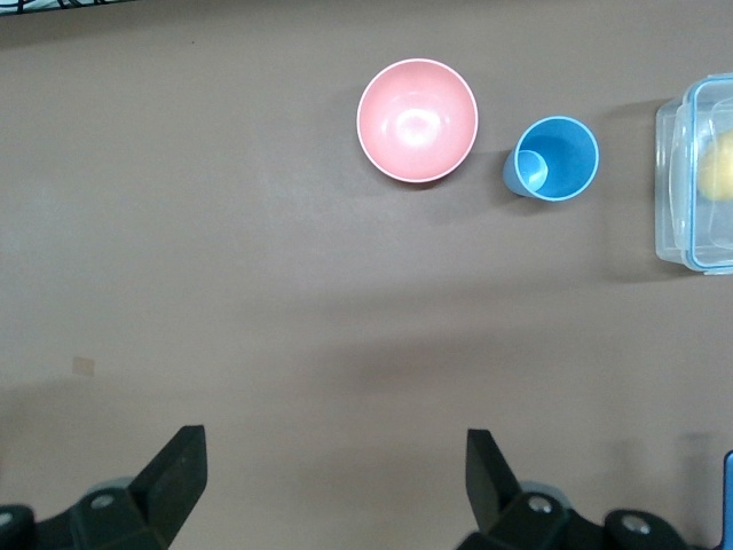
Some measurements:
> Check whether the camera can see a pink bowl.
yes
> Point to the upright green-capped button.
I'd need a view that shows the upright green-capped button, and this one doesn't.
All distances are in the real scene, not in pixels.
> dist the point at (33, 100) to the point at (502, 152)? Reply in plain English.
The distance is about 60.2 centimeters.
